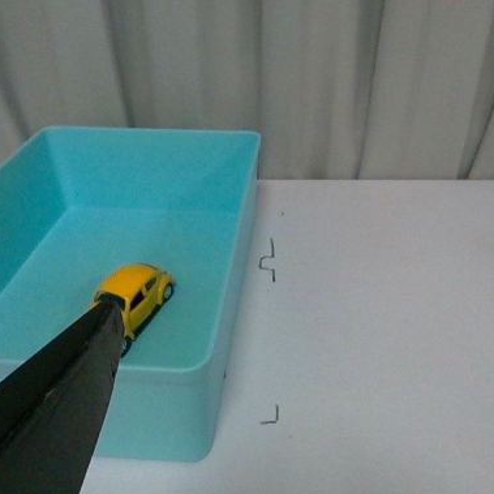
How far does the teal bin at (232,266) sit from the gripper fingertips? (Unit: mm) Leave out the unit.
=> 273
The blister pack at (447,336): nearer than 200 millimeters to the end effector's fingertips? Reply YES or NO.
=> not found
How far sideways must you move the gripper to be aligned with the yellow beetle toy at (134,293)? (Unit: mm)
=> 118 left
